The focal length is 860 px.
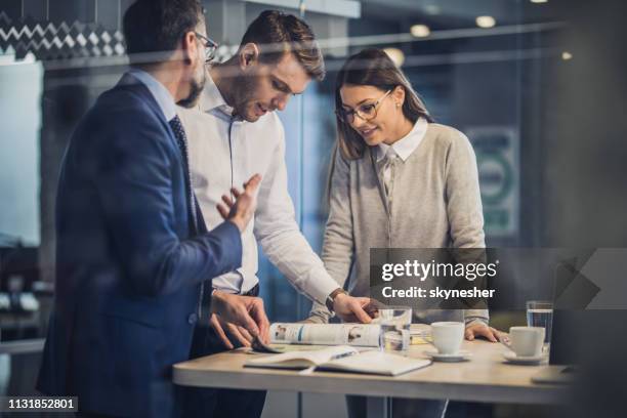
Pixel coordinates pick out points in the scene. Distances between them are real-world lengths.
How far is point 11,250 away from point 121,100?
93 cm

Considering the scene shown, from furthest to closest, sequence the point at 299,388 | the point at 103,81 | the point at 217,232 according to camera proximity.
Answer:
the point at 103,81, the point at 217,232, the point at 299,388

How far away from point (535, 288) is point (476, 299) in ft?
0.61

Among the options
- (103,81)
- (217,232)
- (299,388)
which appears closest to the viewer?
(299,388)

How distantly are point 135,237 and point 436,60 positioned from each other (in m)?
1.10

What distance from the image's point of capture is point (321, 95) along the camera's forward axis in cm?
283

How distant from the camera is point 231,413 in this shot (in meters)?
2.76

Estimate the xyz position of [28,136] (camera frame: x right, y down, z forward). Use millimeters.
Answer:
(-1020, -258, 3084)

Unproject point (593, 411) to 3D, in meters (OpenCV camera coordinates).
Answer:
(0.74, 0.53, 2.27)

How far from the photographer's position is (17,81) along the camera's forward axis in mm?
3074

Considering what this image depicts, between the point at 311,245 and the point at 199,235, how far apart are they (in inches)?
18.8

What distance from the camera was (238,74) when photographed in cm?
282

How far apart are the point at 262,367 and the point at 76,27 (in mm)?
1576

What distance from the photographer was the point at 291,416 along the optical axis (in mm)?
2861

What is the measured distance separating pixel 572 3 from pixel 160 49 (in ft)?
4.07

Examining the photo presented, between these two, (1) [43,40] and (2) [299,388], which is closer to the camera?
(2) [299,388]

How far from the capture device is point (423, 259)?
2.72 metres

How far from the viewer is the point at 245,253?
278 centimetres

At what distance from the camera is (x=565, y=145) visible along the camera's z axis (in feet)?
8.17

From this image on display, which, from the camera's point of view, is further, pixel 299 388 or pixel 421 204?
pixel 421 204

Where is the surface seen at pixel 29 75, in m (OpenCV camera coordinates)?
(-1.01, -0.48, 3.07)

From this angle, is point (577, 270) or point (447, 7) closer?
point (577, 270)

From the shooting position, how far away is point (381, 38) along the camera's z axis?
110 inches
